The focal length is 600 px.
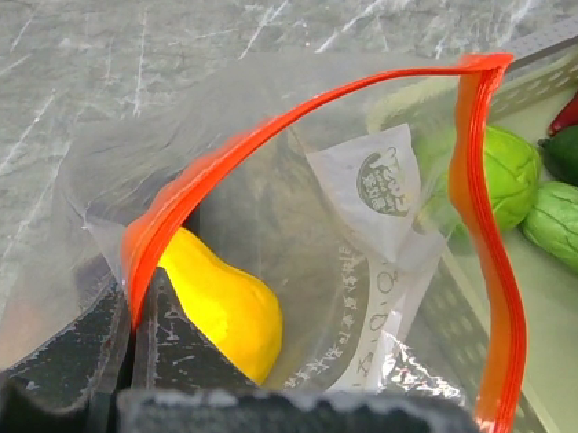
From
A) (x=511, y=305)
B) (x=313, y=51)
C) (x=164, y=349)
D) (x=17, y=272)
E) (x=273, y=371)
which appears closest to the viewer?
(x=164, y=349)

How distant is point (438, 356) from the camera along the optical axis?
36.4 cm

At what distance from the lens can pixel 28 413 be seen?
1.47 inches

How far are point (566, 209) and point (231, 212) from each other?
186mm

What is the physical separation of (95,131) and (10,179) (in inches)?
2.57

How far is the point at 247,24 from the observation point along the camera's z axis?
0.426 metres

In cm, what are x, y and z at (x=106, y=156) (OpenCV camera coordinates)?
(-11.8, -3.9, 37.2)

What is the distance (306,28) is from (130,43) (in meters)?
0.126

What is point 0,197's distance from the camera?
36.1 cm

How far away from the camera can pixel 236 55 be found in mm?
416

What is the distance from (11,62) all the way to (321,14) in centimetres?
22.5

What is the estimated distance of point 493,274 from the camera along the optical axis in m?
0.187

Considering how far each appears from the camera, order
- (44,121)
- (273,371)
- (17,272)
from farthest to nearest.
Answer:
(44,121) → (17,272) → (273,371)

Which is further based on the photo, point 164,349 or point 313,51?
point 313,51

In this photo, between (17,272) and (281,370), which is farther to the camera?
(17,272)

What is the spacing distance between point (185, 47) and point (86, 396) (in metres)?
0.378

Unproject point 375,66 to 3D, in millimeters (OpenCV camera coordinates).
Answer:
(55, -101, 415)

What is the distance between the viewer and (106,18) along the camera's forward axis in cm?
41.4

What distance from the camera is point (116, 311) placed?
0.104 m

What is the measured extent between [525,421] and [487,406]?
106mm

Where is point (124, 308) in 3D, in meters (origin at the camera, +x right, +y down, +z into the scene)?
(-0.030, 0.017, 0.107)

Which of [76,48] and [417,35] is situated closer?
[76,48]

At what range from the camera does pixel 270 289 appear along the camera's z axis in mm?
299
